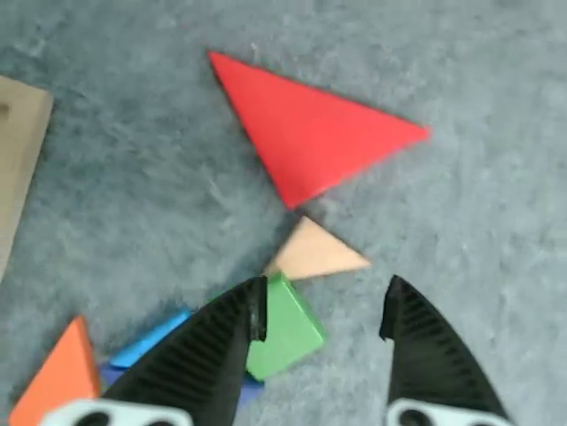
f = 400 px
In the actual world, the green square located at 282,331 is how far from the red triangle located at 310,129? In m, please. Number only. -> 0.082
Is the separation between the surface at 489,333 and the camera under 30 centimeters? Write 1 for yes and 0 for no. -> 1
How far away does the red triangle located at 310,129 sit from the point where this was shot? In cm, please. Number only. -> 16.1
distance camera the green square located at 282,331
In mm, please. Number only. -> 161
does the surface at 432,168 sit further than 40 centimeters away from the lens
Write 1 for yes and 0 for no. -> 0
